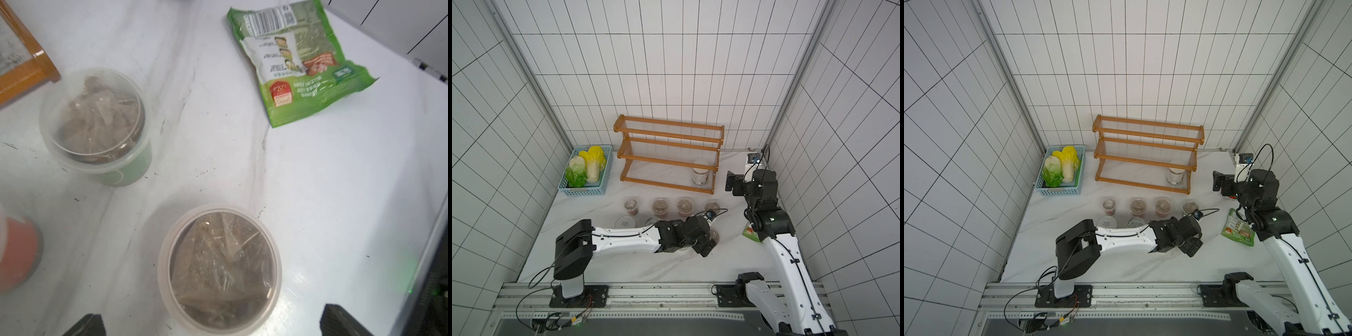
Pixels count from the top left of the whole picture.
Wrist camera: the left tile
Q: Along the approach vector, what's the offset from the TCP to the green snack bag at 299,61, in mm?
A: 203 millimeters
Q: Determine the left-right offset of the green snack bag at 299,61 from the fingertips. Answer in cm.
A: 10.8 centimeters to the right
